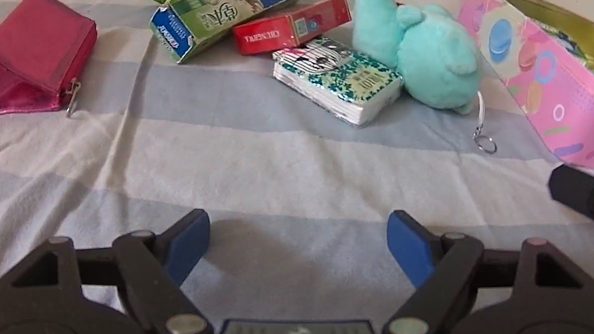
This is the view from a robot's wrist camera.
If someone behind the camera can't find the tissue pack at pixel (x=337, y=82), should I say check to the right or left of the teal plush toy at pixel (x=428, y=51)? -> Left
Suppose the magenta pouch at pixel (x=36, y=56) and the teal plush toy at pixel (x=428, y=51) trade spots. Would the magenta pouch at pixel (x=36, y=56) then be the one farther right in the image? -> Yes
